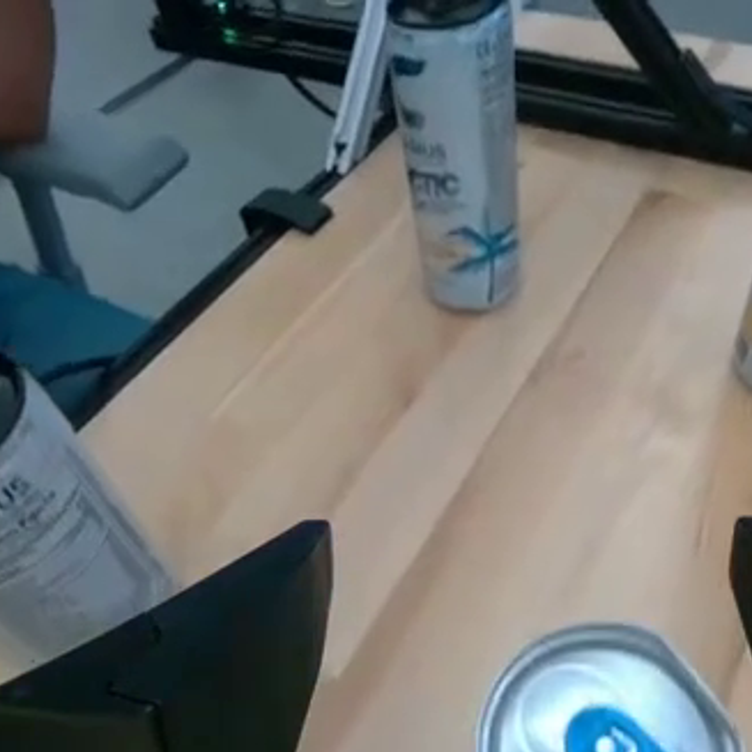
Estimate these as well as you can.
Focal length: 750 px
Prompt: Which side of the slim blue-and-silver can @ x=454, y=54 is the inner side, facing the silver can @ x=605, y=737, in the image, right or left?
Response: Right

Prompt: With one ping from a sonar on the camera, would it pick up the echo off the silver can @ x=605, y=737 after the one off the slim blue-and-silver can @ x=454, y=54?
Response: No

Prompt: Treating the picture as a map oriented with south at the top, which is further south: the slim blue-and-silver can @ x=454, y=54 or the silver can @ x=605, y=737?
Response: The slim blue-and-silver can

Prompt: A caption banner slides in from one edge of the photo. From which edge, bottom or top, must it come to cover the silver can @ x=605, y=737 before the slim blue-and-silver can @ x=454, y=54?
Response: Bottom

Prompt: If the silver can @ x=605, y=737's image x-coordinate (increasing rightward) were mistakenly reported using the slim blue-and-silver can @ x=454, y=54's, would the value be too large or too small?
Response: Too small

